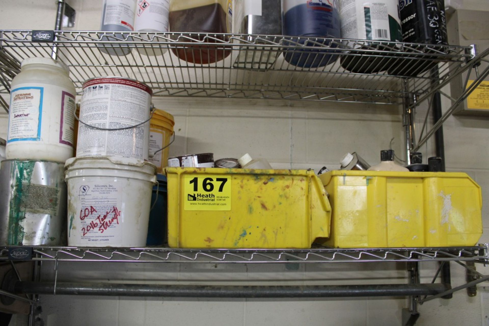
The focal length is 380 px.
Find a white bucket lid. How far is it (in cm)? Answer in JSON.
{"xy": [111, 167], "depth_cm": 84.6}
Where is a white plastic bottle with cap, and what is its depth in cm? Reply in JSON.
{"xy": [388, 163], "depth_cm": 98.1}
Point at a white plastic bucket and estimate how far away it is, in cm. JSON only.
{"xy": [108, 201], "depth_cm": 84.6}
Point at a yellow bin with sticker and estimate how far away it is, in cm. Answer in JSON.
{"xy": [244, 209], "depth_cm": 90.4}
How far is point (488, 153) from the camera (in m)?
1.291
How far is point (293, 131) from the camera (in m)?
1.257
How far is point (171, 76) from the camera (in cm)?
124.3
